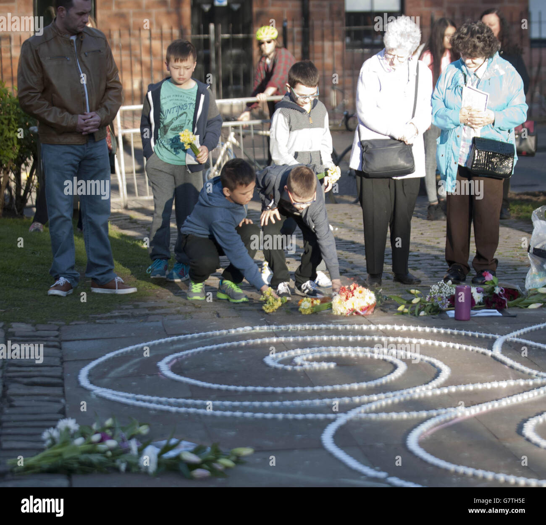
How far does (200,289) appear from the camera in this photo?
6.60 metres

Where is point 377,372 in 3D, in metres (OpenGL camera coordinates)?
(0.60, -0.64, -4.86)

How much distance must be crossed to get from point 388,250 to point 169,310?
9.48 ft

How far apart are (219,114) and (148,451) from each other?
4234 mm

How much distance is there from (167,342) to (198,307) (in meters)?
0.99

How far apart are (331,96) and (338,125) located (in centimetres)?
95

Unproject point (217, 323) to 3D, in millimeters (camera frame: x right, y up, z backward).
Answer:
(-392, -430, -5898)

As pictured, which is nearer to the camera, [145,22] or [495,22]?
[495,22]

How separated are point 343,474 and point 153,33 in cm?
1608

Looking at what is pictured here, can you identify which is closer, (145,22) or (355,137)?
(355,137)

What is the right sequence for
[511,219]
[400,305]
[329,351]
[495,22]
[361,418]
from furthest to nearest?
[511,219] > [495,22] > [400,305] > [329,351] > [361,418]

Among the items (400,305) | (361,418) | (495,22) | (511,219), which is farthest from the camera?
(511,219)

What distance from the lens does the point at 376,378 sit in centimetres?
475

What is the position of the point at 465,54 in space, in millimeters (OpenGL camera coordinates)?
(1524, 1647, -6648)

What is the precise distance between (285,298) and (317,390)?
1.73 metres

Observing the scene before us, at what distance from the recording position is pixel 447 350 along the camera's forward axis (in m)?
5.26

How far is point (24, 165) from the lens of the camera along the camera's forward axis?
33.0 ft

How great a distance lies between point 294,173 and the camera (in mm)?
5969

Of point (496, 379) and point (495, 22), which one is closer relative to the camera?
point (496, 379)

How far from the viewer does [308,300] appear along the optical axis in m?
6.07

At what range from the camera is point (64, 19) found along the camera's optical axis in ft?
20.4

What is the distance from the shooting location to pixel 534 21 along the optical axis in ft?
65.1

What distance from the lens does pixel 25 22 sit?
58.4ft
